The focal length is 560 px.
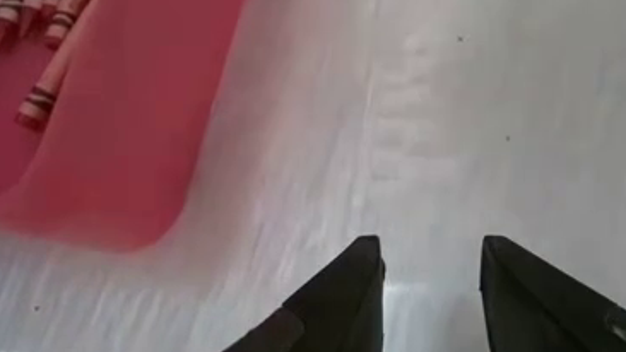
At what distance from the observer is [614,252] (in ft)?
0.476

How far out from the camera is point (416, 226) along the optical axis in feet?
0.539

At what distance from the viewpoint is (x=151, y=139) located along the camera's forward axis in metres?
0.165

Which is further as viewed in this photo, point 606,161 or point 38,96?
point 38,96

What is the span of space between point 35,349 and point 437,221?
0.133 meters

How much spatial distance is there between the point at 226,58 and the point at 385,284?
10.0 cm

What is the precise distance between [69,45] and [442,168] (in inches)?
5.66

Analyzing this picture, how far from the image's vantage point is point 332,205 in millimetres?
174

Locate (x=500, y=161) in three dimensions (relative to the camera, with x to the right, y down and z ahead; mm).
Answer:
(57, -4, 164)

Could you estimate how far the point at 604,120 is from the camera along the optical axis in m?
0.158

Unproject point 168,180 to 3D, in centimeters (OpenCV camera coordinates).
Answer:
(-4.4, 0.1, 17.7)

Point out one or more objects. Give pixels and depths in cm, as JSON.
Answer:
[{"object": "red tray", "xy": [171, 111], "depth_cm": 17.3}]

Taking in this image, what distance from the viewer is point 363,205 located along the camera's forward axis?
0.562ft

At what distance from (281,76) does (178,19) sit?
42mm

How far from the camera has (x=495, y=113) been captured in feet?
0.556

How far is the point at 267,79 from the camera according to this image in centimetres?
19.8

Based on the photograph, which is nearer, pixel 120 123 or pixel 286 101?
pixel 120 123

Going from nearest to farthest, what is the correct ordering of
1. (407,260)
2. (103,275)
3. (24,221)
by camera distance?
1. (24,221)
2. (407,260)
3. (103,275)
